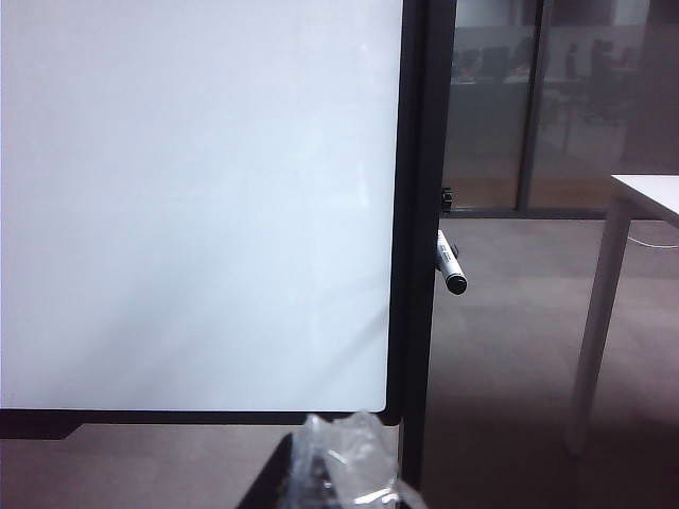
How far away from the viewer does the white table located at 642,203 sit?
A) 1475 mm
B) 951 mm
Answer:
B)
How far away from the viewer does the point at 192,315 sit?
A) 229 mm
B) 117 mm
C) 449 mm
Answer:
C)
How far away from the viewer does the marker pen located at 453,266 sit?
A) 391 mm
B) 733 mm
Answer:
A)
How far away from the viewer does the point at 431,186 sit?
A) 387 mm
B) 740 mm
Answer:
A)
How far away from the viewer does the point at 167,403 sit?
A) 68 mm
B) 485 mm
C) 131 mm
D) 252 mm
Answer:
B)
